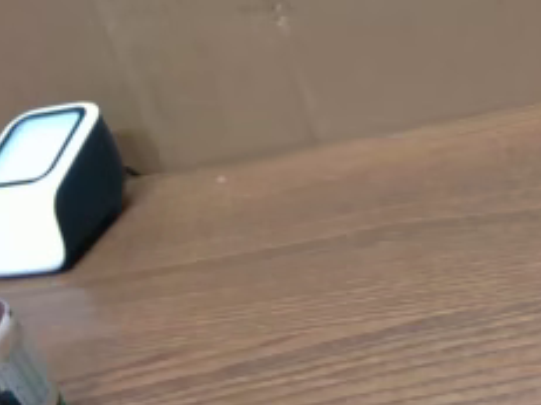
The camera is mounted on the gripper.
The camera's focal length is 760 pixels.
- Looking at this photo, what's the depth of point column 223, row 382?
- 42.2 centimeters
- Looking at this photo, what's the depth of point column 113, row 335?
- 50.0 centimeters
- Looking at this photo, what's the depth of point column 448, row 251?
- 45.3 centimeters
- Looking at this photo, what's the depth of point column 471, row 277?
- 42.4 centimeters
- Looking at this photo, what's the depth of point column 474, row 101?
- 60.5 centimeters
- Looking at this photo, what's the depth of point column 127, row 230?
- 62.9 centimeters
